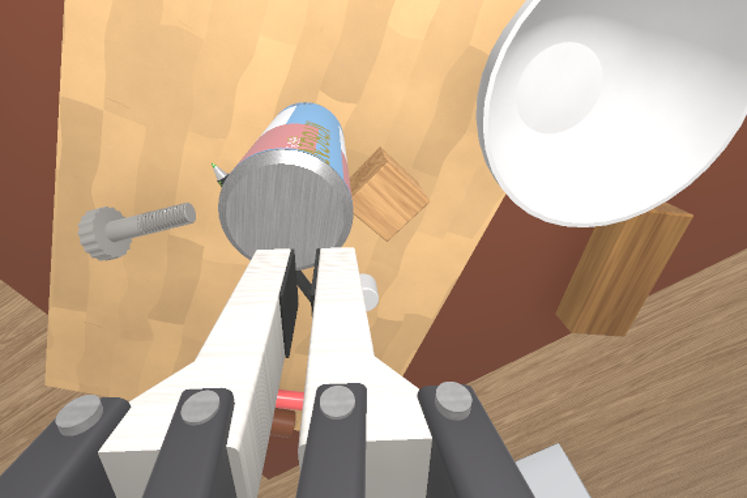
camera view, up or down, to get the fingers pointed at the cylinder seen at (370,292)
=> Down
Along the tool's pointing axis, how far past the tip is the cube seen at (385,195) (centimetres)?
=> 14.2 centimeters
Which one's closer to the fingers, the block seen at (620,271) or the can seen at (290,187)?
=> The can
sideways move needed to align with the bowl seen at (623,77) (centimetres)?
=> Right 20.7 centimeters
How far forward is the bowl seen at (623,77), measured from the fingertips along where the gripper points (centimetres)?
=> 17.8 centimeters
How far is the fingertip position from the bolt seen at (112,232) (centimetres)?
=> 22.5 centimeters
